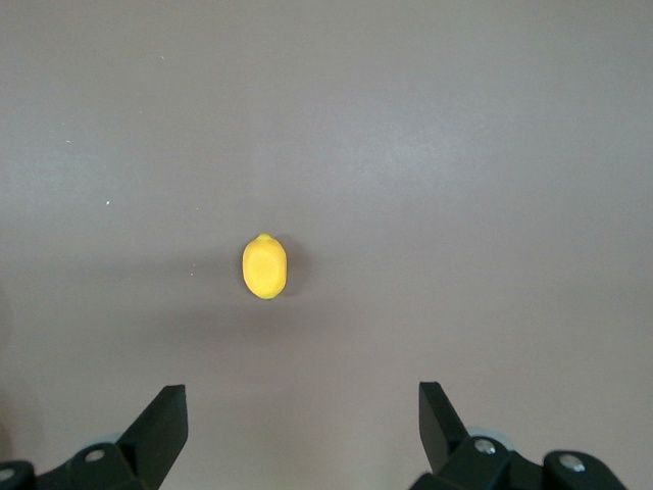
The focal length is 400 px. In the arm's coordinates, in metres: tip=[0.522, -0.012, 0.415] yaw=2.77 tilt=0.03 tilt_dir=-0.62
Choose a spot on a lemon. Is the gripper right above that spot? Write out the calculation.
Lemon: at (263, 265)
Going straight down, the gripper lands at: (326, 255)
Error right in the image ≈ -0.082 m
Error up in the image ≈ -0.006 m
Image right, in the arm's axes = (cos(yaw), sin(yaw)) = (cos(2.77), sin(2.77)) = (-0.932, 0.363)
Image up, in the arm's axes = (-sin(yaw), cos(yaw)) = (-0.363, -0.932)
Move = error right × image right + error up × image up = -0.082 × (-0.932, 0.363) + (-0.006) × (-0.363, -0.932) = (0.079, -0.024) m
Goal = tip + move = (0.522, -0.012) + (0.079, -0.024) = (0.601, -0.036) m
Distance to move = √(0.079² + (-0.024)²) = 0.083 m
Lined up (within 0.02 m)? 0.083 ≥ 0.02, so no
